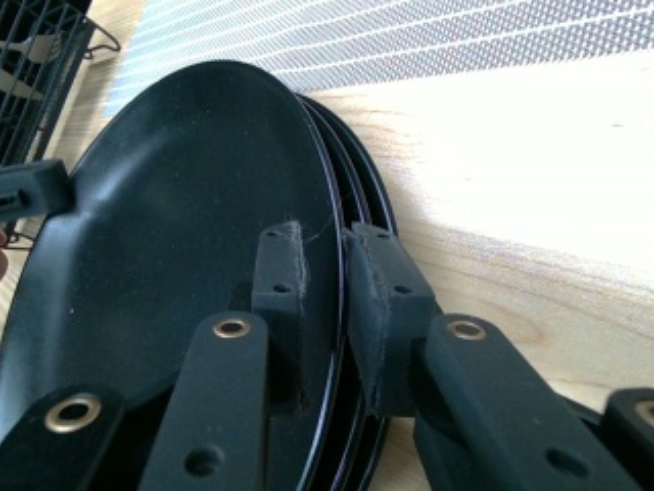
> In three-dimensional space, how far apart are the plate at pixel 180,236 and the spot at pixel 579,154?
16.0 cm.
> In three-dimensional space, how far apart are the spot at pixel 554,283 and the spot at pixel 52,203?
23.1 cm.
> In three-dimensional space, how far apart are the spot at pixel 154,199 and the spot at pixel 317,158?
11.8 cm.
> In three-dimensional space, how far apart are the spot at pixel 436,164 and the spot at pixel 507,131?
2.4 cm.
